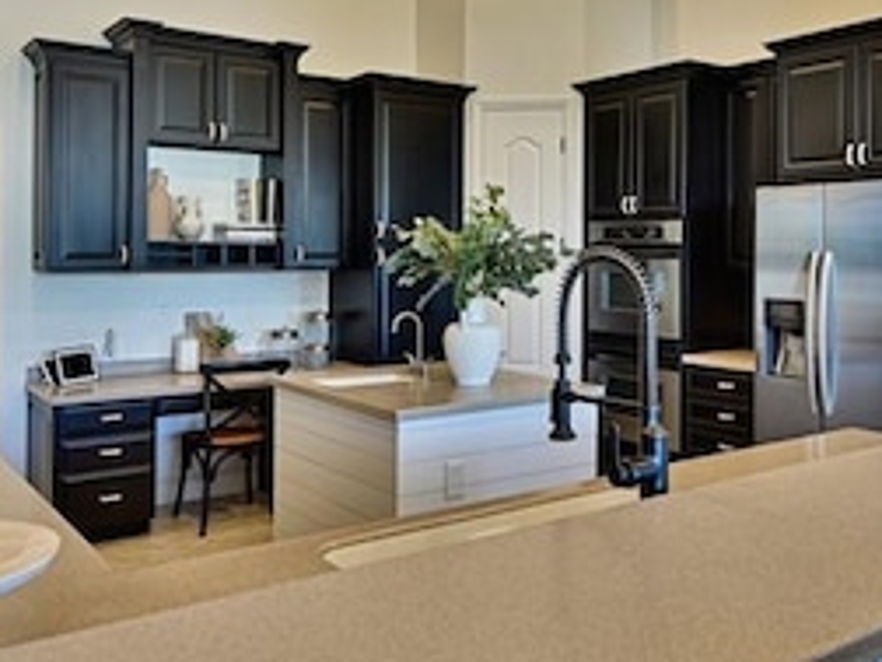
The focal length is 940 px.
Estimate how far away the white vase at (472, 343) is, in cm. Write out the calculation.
Edge pixels: (473, 298), (473, 389)
Physical span ≈ 34.6 cm
Apparent span = 389 - 298 = 91 px
Depth = focal length · physical span / apparent span = 940 · 34.6 / 91 = 357.4 cm
